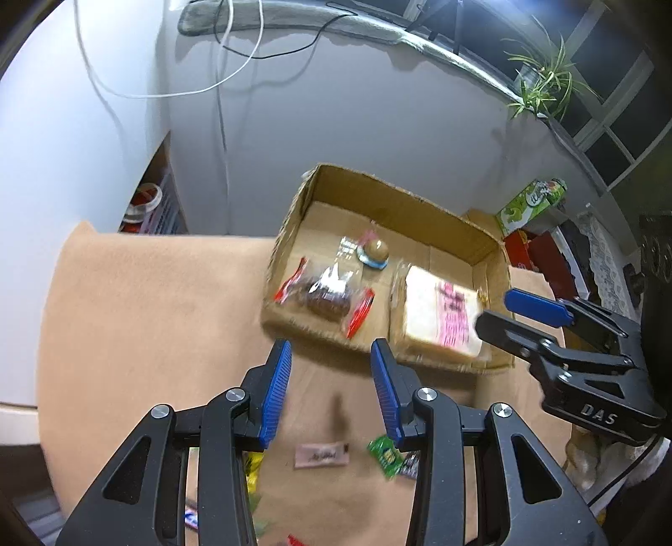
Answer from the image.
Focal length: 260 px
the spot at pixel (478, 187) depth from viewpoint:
28.2 in.
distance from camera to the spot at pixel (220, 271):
9.4 in.
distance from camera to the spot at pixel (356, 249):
11.0 in.
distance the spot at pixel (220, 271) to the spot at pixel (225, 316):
1.8 in.
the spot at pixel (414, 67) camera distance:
15.0 in.
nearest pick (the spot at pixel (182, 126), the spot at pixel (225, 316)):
The spot at pixel (225, 316).
